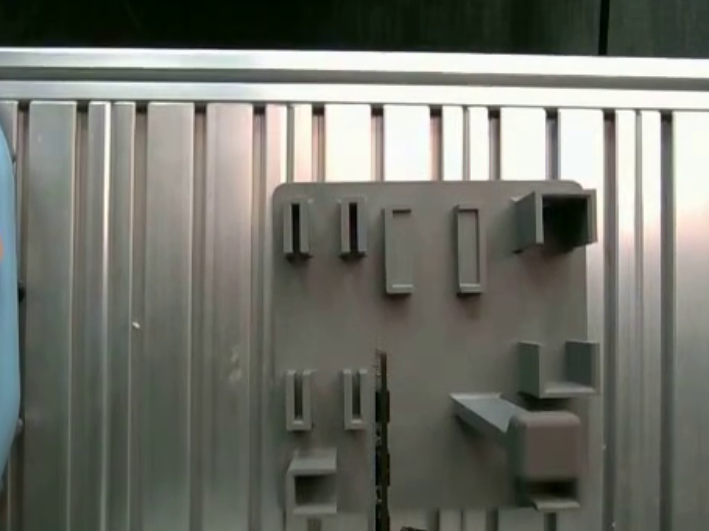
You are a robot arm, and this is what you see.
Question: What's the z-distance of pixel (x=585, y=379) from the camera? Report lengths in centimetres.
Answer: 37.8

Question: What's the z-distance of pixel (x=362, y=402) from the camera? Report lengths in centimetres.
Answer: 37.8

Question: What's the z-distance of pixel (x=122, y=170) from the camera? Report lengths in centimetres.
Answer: 41.3

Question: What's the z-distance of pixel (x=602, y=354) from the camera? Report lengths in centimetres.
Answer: 41.7

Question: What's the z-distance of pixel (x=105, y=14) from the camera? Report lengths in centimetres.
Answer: 125.2

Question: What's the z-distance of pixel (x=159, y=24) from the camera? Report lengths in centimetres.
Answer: 125.6

